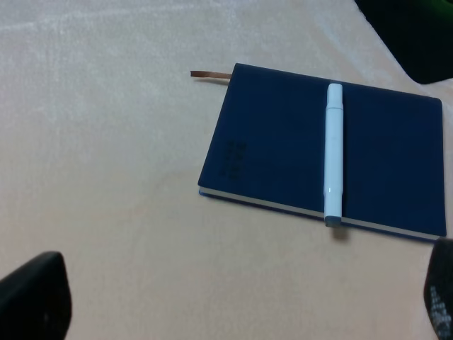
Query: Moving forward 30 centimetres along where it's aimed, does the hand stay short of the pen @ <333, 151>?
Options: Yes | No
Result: No
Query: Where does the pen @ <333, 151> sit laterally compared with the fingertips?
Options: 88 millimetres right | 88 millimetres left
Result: 88 millimetres right
